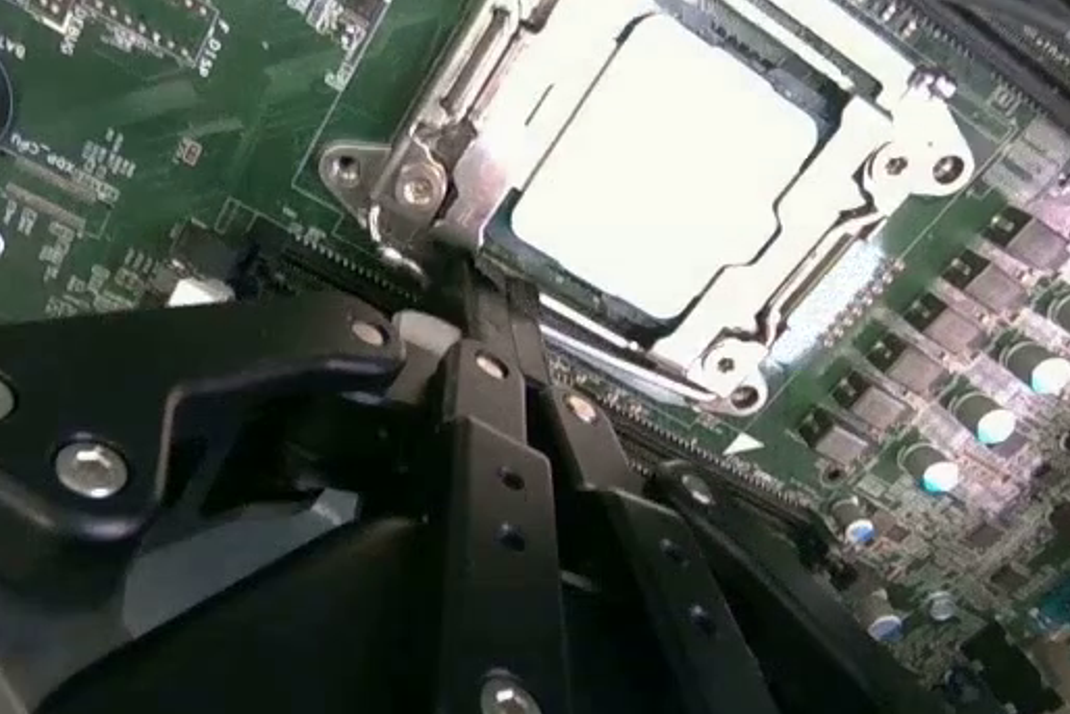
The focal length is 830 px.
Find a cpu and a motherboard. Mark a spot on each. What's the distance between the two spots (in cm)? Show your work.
Cpu: at (658, 169), depth ≈ 14.2 cm
Motherboard: at (115, 90), depth ≈ 14.2 cm
Difference in the image plane ≈ 9.5 cm
Depth difference = 14.2 − 14.2 = 0.0 cm
Straight-line distance = √(difference in the image plane² + depth difference²) = √(9.5² + 0.0²) = 9.5 cm
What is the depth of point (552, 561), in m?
0.085
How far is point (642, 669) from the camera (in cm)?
8.2
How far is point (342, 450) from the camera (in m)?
0.112
